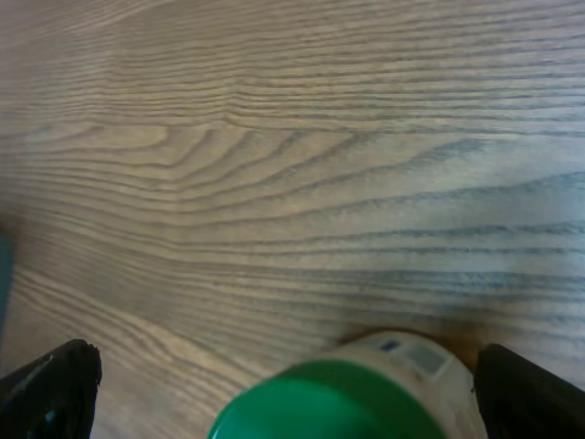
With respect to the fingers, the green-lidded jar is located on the right.
